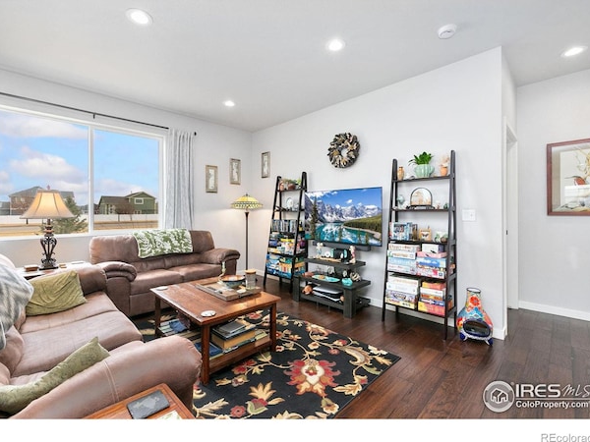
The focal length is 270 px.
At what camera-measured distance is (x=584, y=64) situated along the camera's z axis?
2.82m

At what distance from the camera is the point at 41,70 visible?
9.53ft

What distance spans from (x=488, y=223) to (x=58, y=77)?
4.93 m

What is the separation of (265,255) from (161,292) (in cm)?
263

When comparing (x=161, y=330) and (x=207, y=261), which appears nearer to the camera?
(x=161, y=330)

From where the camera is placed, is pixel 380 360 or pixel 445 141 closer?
pixel 380 360

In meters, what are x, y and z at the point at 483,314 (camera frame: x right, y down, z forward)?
(1.72, 0.86, 2.51)

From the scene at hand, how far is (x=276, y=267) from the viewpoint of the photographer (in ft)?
13.9

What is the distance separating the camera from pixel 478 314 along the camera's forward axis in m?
2.51

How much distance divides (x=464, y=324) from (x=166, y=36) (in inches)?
149

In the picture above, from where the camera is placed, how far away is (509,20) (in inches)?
86.2

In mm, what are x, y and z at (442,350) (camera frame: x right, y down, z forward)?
(1276, 1124, 2372)

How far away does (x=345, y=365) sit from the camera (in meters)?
2.09

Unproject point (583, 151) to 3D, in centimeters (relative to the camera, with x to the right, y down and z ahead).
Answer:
(306, -74, 293)

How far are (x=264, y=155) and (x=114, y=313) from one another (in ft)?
12.0

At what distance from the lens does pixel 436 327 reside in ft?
9.30

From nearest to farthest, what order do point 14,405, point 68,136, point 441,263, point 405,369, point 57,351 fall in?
point 14,405 → point 57,351 → point 405,369 → point 441,263 → point 68,136

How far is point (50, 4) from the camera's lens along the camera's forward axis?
1.98m

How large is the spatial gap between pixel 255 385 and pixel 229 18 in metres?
2.80

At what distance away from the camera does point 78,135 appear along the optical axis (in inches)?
138

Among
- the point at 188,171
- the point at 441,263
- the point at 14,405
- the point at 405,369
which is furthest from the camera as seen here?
the point at 188,171

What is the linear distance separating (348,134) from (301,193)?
111 centimetres

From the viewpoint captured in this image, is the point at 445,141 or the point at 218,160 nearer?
the point at 445,141
